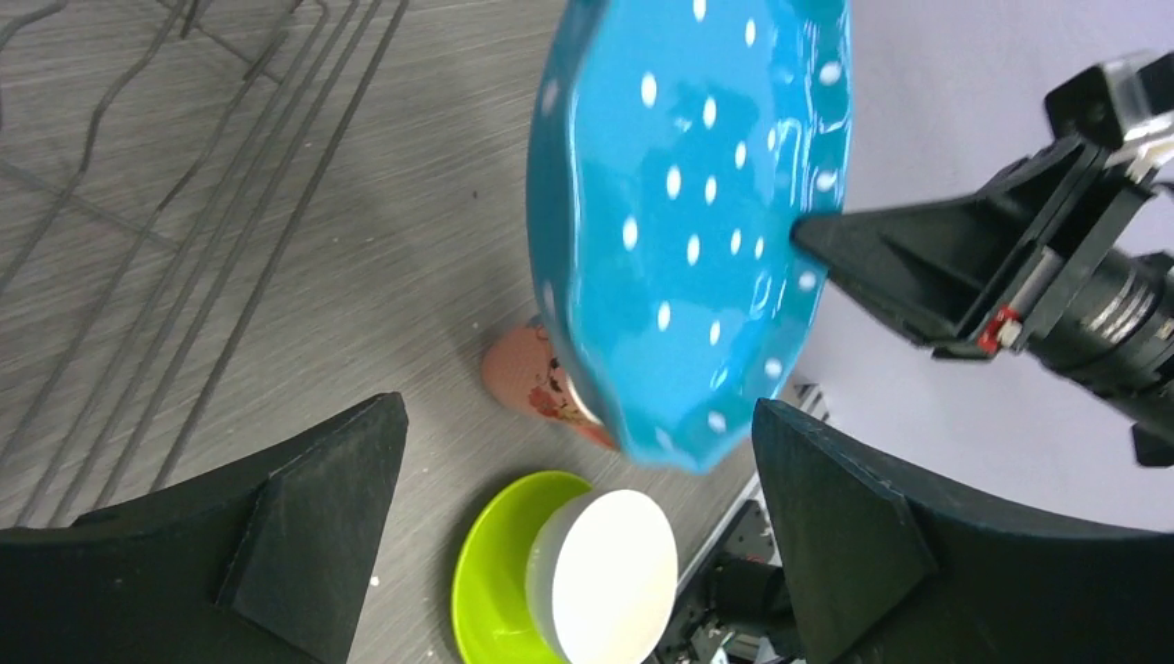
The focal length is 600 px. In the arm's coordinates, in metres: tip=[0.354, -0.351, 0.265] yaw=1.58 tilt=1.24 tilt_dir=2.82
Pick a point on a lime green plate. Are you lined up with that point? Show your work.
Lime green plate: pixel (524, 508)
Spot straight below the gripper: (269, 443)
Error right in the image ~ 0.169 m
Error up in the image ~ -0.039 m
Image right, in the arm's axes = (cos(yaw), sin(yaw)) = (cos(1.58), sin(1.58)) = (-0.009, 1.000)
Image up, in the arm's axes = (-sin(yaw), cos(yaw)) = (-1.000, -0.009)
Move = error right * image right + error up * image up = 0.169 * (-0.009, 1.000) + (-0.039) * (-1.000, -0.009) = (0.037, 0.169) m
New position = tip + move = (0.354, -0.351) + (0.037, 0.169) = (0.391, -0.182) m
Length of the move = sqrt(0.037**2 + 0.169**2) = 0.173 m
Lined up (within 0.02 m)? 0.173 >= 0.02, so no
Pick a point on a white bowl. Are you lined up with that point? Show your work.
White bowl: pixel (601, 573)
Spot straight below the gripper: (269, 443)
Error right in the image ~ 0.190 m
Error up in the image ~ -0.079 m
Image right, in the arm's axes = (cos(yaw), sin(yaw)) = (cos(1.58), sin(1.58)) = (-0.009, 1.000)
Image up, in the arm's axes = (-sin(yaw), cos(yaw)) = (-1.000, -0.009)
Move = error right * image right + error up * image up = 0.190 * (-0.009, 1.000) + (-0.079) * (-1.000, -0.009) = (0.077, 0.191) m
New position = tip + move = (0.354, -0.351) + (0.077, 0.191) = (0.431, -0.160) m
Length of the move = sqrt(0.077**2 + 0.191**2) = 0.206 m
Lined up (within 0.02 m)? 0.206 >= 0.02, so no
